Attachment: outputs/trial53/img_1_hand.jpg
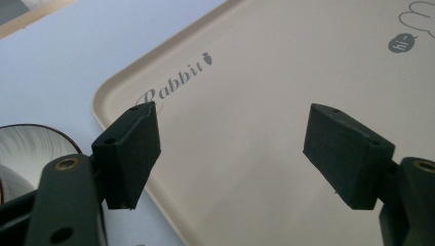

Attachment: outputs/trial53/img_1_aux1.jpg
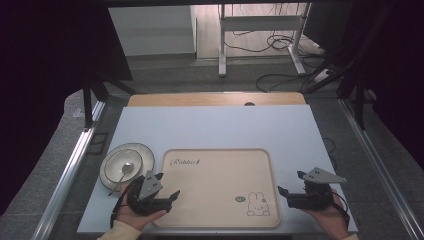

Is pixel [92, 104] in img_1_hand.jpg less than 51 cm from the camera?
Yes.
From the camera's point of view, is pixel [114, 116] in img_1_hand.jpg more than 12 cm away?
Yes.
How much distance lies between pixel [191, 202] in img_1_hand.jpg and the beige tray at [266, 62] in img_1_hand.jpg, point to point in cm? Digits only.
15.2
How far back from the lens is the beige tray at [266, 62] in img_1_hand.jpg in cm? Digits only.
22.7
